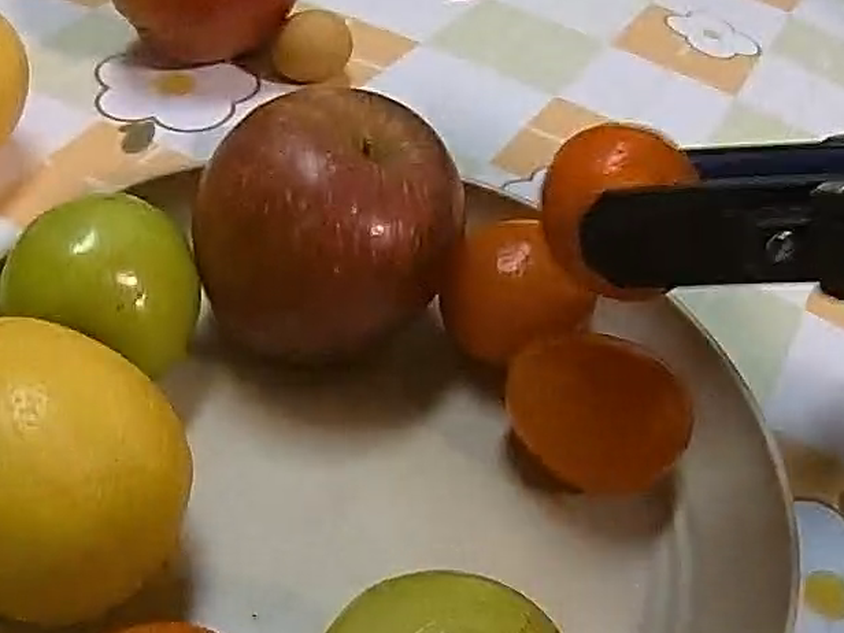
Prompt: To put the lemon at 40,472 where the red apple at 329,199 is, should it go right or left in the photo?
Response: Right

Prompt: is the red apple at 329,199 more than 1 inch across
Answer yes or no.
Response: Yes

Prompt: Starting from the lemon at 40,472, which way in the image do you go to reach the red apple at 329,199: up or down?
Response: Up

